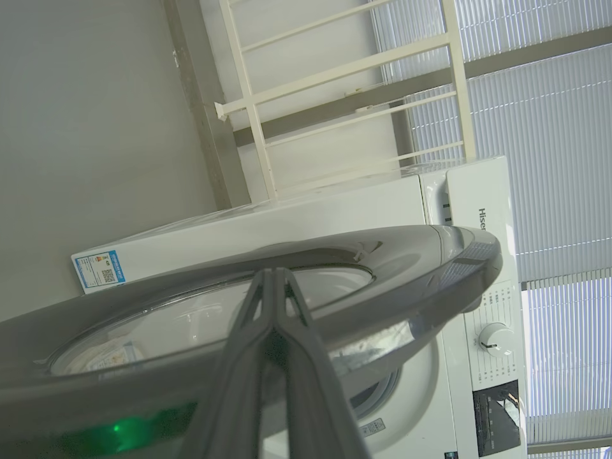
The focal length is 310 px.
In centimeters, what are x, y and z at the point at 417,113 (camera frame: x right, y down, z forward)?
(38.4, -40.1, 109.5)

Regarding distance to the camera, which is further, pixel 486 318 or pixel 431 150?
pixel 431 150

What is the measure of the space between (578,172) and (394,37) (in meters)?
0.81

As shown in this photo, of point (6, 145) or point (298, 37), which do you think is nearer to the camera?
point (6, 145)

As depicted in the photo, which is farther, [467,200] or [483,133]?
[483,133]

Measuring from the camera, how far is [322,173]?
118.3 centimetres

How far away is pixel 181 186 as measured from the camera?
0.94m

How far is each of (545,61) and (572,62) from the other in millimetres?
87

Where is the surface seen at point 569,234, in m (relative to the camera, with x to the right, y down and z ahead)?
(0.980, 0.018, 1.201)

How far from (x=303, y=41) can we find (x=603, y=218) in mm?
1255

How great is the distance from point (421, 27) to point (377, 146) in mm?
397

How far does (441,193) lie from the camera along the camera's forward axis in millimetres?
450

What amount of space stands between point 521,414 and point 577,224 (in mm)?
974

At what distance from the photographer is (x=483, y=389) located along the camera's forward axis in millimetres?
528

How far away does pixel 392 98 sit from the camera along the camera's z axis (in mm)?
1089

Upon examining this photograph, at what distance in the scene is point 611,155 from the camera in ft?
3.66

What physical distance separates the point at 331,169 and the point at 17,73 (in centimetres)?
91.5

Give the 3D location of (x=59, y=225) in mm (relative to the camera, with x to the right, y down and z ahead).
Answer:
(-477, -7, 562)

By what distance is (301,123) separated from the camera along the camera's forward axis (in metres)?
1.14

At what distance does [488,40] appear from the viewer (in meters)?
1.07

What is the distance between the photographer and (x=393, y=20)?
3.309ft
